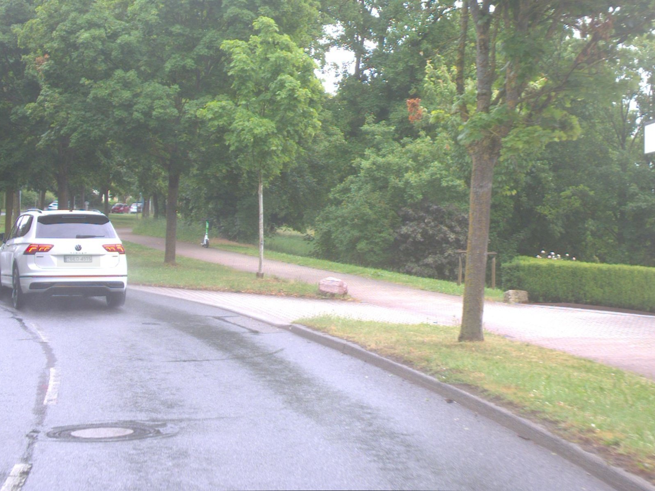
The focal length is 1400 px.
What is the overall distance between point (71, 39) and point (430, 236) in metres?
20.8

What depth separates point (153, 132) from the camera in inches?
1352

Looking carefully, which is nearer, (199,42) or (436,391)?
(436,391)

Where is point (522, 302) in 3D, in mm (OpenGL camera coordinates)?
(4045, -1176, -29099)

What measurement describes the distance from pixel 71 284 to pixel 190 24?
13.9 metres

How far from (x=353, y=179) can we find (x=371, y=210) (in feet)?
40.4

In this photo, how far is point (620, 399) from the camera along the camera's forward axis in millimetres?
11017

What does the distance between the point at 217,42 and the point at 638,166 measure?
35107mm

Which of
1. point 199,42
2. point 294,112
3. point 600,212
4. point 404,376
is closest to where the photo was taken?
point 404,376

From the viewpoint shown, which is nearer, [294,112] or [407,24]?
[294,112]

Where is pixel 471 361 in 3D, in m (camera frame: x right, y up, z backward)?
(1.37, -1.10, -13.32)

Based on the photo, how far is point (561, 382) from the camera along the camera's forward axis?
11829 mm

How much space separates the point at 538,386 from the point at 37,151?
116 ft

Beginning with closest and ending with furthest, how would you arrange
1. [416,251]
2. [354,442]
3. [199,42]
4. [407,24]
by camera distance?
[354,442]
[199,42]
[416,251]
[407,24]

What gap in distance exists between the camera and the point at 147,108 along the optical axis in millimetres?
34062

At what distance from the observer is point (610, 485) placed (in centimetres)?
798

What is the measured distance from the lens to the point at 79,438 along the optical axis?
391 inches

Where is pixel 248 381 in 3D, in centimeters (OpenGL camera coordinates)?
(-74, -126, -1311)

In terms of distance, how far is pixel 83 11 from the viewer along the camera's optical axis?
114ft

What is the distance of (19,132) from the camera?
150 ft

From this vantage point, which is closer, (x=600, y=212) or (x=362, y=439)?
(x=362, y=439)

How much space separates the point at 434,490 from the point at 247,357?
7.31 m

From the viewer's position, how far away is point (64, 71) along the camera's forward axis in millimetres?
36071
